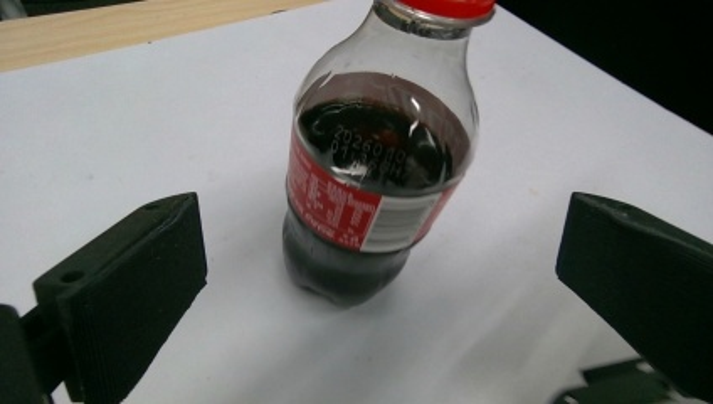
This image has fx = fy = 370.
Input: depth of pixel (192, 115)
No need to be exact.
Output: I'd estimate 24cm.
Input: Tell me how far it is between pixel (192, 115) and pixel (404, 162). No need to be exact.
Output: Roughly 18cm in a straight line.
Input: Range to pixel (678, 359)? No need to be exact.
Output: 7cm.
Input: Tell me the distance from the viewpoint to pixel (61, 41). No need to be exact.
Output: Approximately 28cm.
